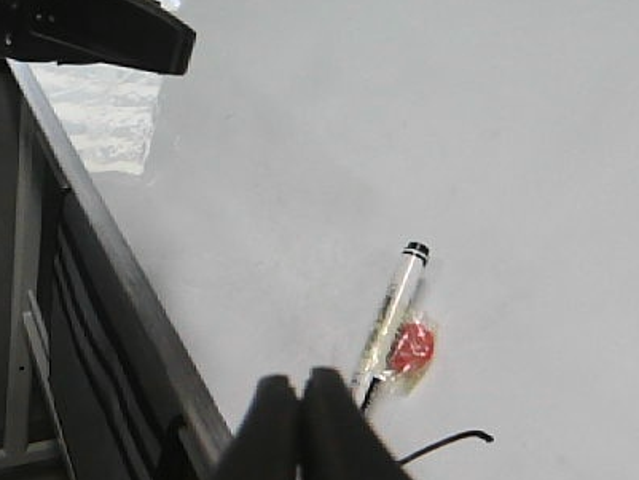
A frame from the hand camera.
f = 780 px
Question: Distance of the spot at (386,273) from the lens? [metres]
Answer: 0.473 m, roughly.

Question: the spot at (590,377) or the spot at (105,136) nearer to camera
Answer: the spot at (590,377)

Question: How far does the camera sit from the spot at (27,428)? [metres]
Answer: The depth is 1.393 m.

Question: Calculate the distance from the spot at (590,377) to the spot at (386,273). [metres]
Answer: ~0.135 m

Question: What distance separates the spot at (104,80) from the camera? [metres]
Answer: Approximately 0.764 m.

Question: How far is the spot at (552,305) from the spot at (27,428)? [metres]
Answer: Around 1.208 m.

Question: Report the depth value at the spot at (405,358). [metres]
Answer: Close to 0.433 m.

